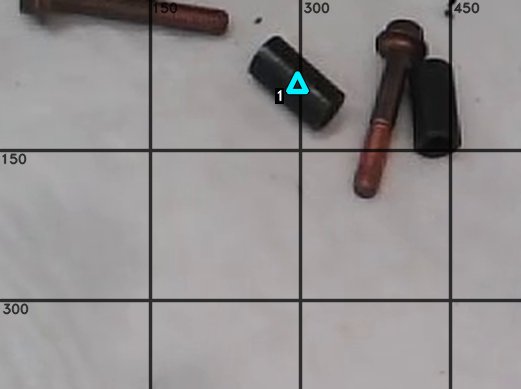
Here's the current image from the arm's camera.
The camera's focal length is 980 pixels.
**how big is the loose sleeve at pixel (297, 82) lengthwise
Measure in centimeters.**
3.7 cm.

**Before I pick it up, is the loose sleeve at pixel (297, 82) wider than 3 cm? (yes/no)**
No.

